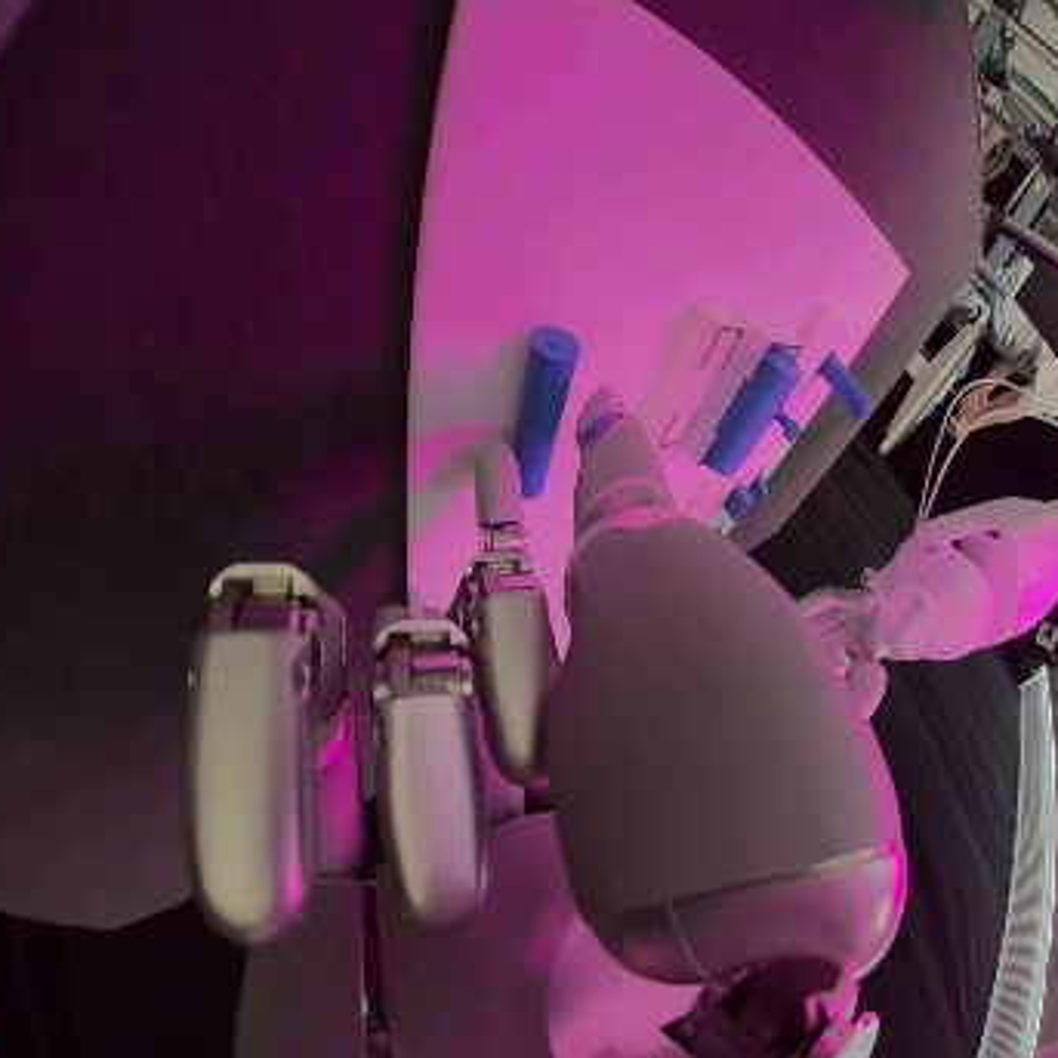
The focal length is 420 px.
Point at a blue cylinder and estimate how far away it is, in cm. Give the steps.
Location: (760, 399)
Edges: (713, 469), (792, 351)
Size in the image = sqrt((792 - 713)**2 + (469 - 351)**2) = 142 px
Physical size ~ 6.2 cm
Depth = focal length * physical size / size in the image = 420 * 6.2 / 142 = 18.3 cm
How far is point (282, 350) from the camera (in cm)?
7.3
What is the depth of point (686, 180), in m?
0.10
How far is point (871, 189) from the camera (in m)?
0.15
